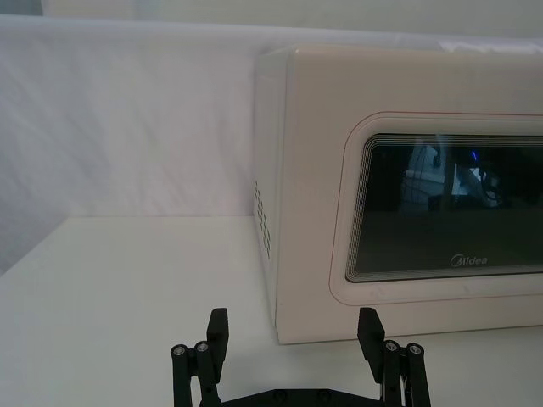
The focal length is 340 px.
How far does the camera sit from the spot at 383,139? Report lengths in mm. 230
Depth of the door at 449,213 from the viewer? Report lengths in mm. 268
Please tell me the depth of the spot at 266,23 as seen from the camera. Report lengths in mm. 555
